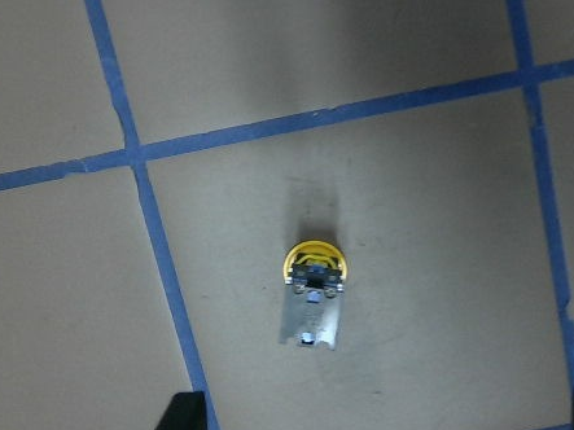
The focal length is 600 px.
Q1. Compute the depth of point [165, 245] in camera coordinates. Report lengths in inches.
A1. 15 in

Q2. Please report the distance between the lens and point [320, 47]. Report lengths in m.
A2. 0.35 m

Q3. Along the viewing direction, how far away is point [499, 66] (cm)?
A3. 35 cm

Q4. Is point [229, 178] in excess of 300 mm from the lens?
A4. Yes

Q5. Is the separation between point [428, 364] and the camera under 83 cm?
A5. Yes

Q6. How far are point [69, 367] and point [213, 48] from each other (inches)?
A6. 9 in

